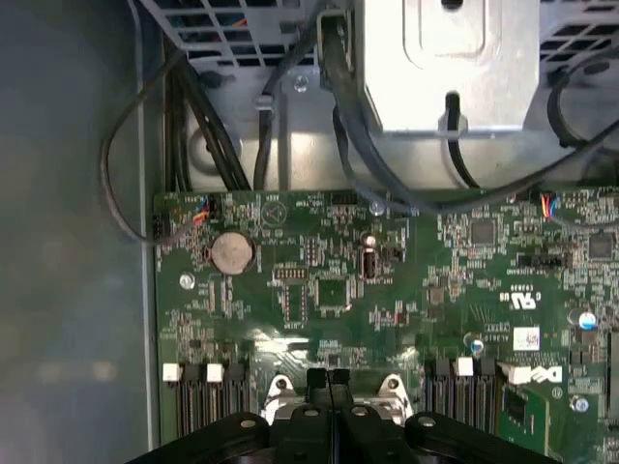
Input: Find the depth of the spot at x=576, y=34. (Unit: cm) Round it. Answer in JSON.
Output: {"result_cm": 16}
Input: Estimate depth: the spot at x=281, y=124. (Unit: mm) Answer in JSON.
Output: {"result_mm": 202}
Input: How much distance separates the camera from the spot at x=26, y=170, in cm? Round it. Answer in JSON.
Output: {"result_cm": 11}
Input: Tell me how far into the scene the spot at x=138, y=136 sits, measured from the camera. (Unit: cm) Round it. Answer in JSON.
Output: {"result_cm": 18}
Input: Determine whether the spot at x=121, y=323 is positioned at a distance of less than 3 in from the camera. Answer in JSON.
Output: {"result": false}
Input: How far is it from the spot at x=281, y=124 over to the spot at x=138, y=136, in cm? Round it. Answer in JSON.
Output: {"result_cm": 7}
